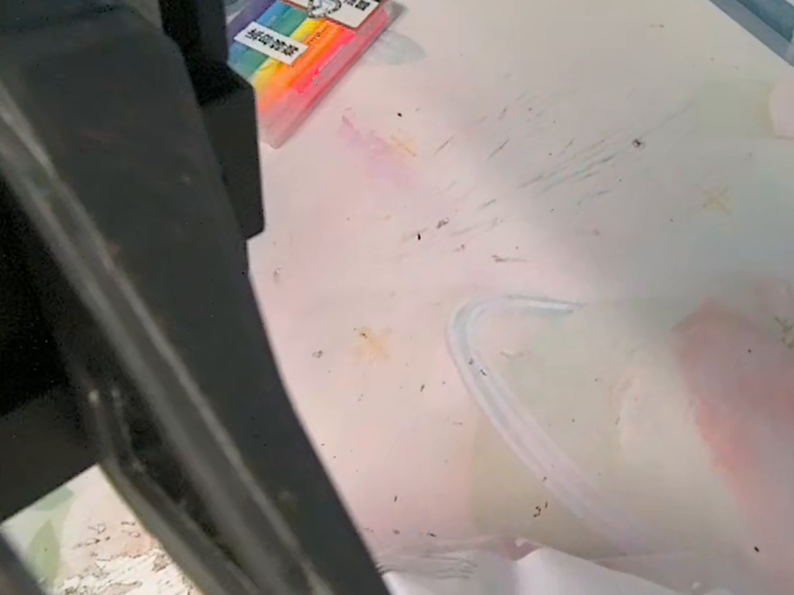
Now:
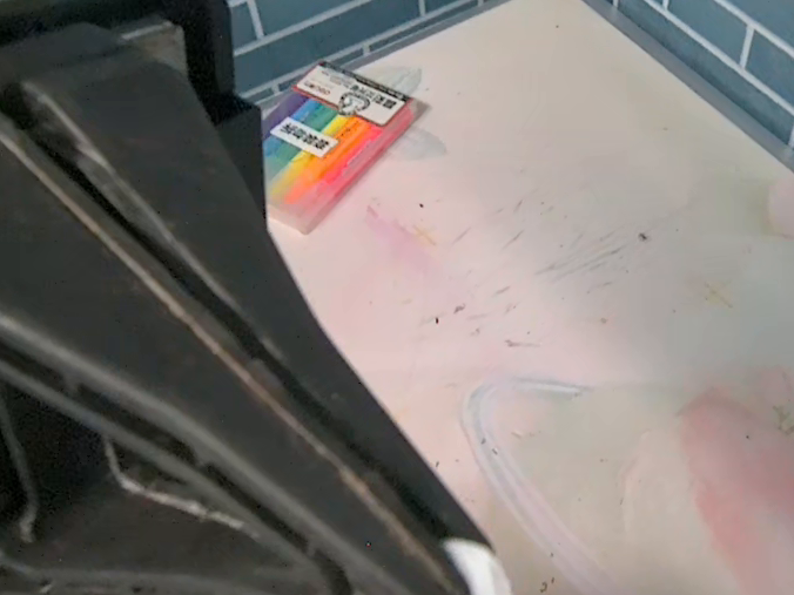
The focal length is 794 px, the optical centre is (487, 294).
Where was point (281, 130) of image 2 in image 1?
[246, 36]
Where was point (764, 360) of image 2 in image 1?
[766, 270]
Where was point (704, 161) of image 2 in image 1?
[701, 60]
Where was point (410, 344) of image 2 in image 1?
[391, 262]
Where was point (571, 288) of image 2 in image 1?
[561, 198]
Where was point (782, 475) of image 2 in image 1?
[786, 389]
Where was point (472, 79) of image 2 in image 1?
out of view
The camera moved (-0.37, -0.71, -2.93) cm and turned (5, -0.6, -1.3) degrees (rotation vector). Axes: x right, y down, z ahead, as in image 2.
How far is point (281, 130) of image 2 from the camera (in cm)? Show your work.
Match in image 1: (246, 36)
Lens distortion: small, but non-square pixels can throw off triangulation
Estimated depth ≈ 59.1 cm
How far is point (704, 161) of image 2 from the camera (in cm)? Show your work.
Match in image 1: (701, 60)
Lens distortion: small, but non-square pixels can throw off triangulation
Estimated depth ≈ 57.8 cm
